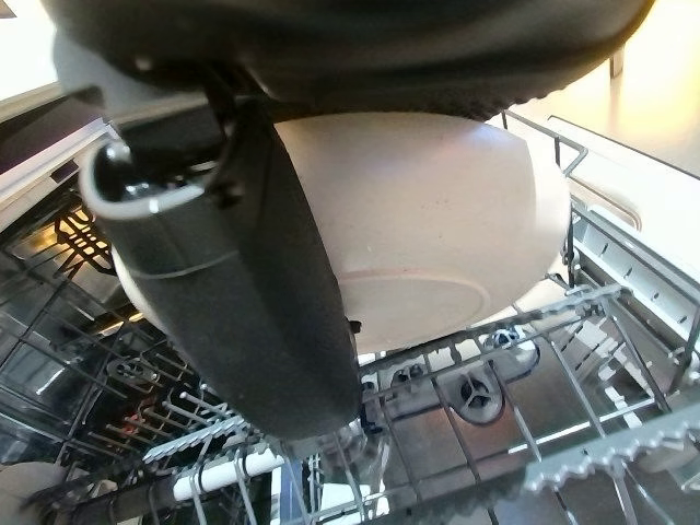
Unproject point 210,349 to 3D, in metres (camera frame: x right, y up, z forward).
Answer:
(-0.027, -0.015, 0.065)

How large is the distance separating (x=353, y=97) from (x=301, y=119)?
0.020 m

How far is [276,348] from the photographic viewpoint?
65 millimetres

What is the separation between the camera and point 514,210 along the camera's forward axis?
97 millimetres

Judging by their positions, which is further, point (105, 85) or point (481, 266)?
point (481, 266)

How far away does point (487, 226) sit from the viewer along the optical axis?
0.318 ft

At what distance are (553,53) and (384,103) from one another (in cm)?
2.8

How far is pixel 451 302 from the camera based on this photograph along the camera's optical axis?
0.114 metres

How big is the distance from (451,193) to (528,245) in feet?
0.121

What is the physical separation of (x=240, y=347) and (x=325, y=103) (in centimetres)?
4.8

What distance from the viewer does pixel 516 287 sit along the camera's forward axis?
0.384ft

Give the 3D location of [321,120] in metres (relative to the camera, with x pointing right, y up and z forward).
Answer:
(-0.006, 0.035, 0.076)

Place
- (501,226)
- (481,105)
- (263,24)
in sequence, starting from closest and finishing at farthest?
(263,24), (481,105), (501,226)

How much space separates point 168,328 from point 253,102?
1.80 inches

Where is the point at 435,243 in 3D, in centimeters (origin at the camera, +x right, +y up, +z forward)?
(2.5, 0.9, 9.4)

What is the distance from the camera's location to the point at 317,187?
8.2 cm

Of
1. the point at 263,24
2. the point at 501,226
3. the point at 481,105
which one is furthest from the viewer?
the point at 501,226

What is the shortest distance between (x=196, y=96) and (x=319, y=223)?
1.76 inches

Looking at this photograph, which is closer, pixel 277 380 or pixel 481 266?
pixel 277 380

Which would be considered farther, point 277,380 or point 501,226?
point 501,226

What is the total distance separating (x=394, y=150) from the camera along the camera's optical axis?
82mm

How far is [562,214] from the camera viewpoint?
0.356 ft

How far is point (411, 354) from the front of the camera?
179 millimetres
